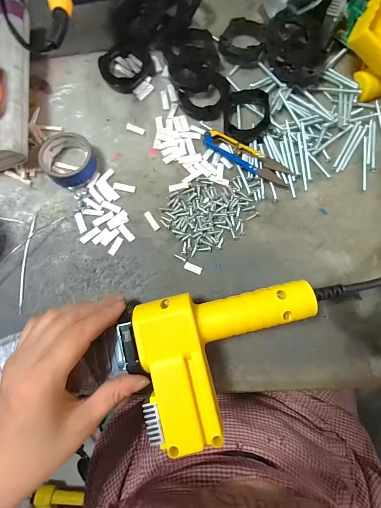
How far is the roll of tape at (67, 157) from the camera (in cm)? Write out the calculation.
Opposite edges: (37, 160), (96, 160)
Physical size ~ 6.1 cm
Size in the image = 96 - 37 = 59 px
Focal length ~ 270 px
Distance = focal length * physical size / size in the image = 270 * 6.1 / 59 = 27.9 cm
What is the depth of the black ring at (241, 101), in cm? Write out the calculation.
Opposite edges: (246, 89), (246, 143)
Physical size ~ 5.8 cm
Size in the image = 143 - 89 = 54 px
Distance = focal length * physical size / size in the image = 270 * 5.8 / 54 = 29.0 cm
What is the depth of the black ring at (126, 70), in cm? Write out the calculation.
Opposite edges: (99, 70), (155, 70)
Physical size ~ 6.3 cm
Size in the image = 155 - 99 = 56 px
Distance = focal length * physical size / size in the image = 270 * 6.3 / 56 = 30.4 cm
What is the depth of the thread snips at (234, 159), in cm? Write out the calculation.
Opposite edges: (203, 140), (288, 186)
Physical size ~ 10.3 cm
Size in the image = sqrt((288 - 203)**2 + (186 - 140)**2) = 97 px
Distance = focal length * physical size / size in the image = 270 * 10.3 / 97 = 28.7 cm
